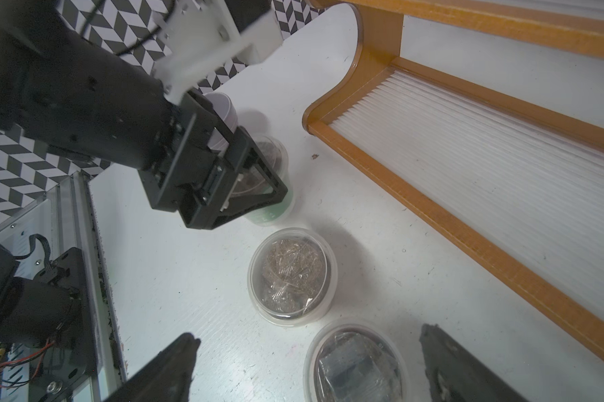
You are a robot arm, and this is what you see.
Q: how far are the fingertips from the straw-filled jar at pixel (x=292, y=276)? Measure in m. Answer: around 0.096 m
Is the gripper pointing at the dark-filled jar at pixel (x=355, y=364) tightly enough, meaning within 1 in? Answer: no
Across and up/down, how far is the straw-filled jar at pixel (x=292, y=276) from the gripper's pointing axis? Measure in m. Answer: left: 0.004 m and down: 0.046 m
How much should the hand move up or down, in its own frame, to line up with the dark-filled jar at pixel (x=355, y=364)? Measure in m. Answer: down: 0.067 m
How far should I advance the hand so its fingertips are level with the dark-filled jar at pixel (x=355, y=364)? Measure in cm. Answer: around 3.0 cm
